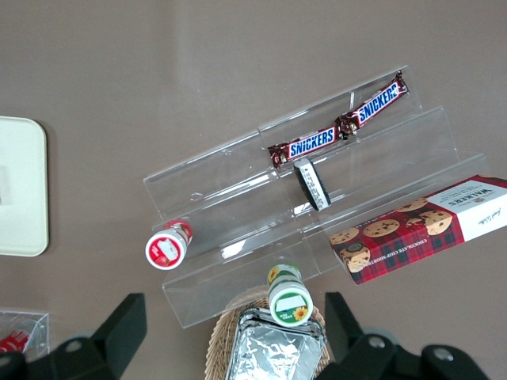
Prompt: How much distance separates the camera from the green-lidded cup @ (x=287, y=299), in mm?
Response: 342

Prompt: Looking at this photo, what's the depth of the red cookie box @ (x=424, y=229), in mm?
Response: 369

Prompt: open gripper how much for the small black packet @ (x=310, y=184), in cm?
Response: 3.0

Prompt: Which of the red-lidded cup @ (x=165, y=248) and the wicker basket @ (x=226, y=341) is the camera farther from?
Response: wicker basket

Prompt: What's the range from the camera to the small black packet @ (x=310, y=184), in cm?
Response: 46.3

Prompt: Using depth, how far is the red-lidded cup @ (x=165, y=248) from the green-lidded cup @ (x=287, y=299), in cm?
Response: 17.1

